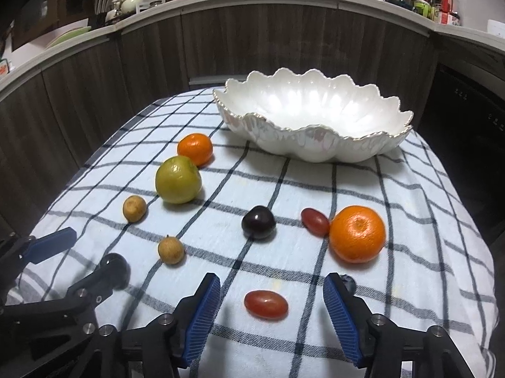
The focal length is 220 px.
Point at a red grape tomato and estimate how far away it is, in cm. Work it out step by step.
Pixel: (266, 304)
Edges: (243, 304), (289, 306)
Size in the image = sqrt((289 - 243)^2 + (306 - 304)^2) = 46 px
Physical size ≈ 3.0 cm
Distance = focal length * physical size / size in the image = 220 * 3.0 / 46 = 14.3 cm
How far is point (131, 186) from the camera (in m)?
0.228
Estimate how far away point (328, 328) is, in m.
0.134
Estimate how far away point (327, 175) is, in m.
0.244
